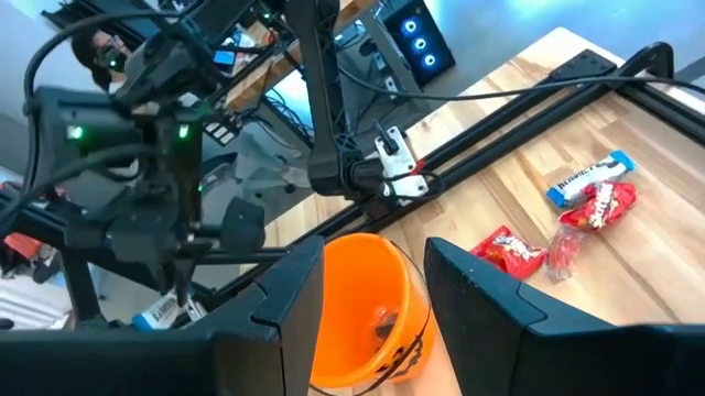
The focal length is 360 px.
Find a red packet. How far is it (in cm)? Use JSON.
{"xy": [502, 249], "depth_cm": 42.4}
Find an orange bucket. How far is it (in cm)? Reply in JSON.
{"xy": [376, 318], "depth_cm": 48.3}
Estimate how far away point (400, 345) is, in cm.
34.7
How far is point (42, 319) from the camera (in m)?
3.41
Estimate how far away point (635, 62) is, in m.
0.45
